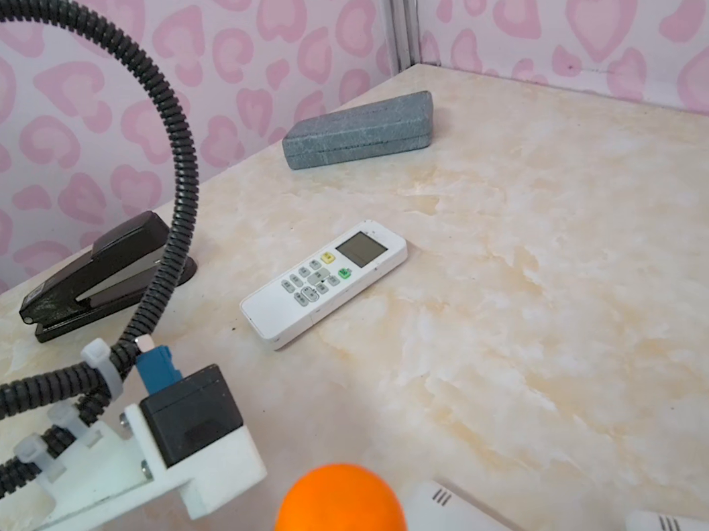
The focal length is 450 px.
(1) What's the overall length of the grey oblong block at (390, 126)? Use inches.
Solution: About 6.3 in
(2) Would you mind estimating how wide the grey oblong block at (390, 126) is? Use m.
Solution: About 0.060 m
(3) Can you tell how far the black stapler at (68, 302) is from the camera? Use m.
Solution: About 0.401 m
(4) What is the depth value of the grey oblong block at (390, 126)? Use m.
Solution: About 0.456 m
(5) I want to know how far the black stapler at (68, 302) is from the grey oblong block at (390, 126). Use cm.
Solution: About 34.3 cm
